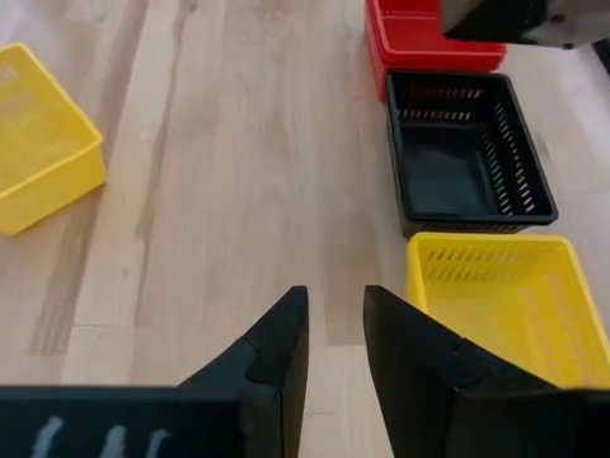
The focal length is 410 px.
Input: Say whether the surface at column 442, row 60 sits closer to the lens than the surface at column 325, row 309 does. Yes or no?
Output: no
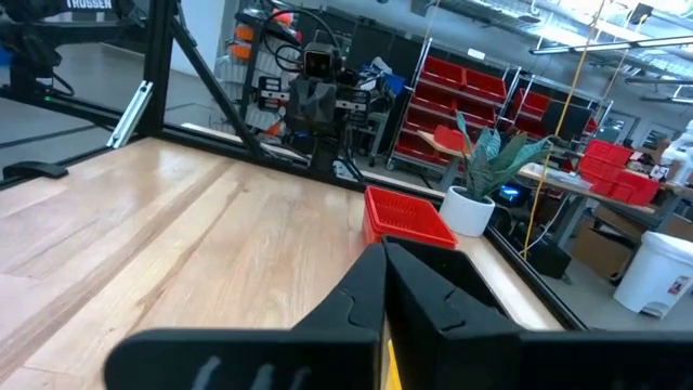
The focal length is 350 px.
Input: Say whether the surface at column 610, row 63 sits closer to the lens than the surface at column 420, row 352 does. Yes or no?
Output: no
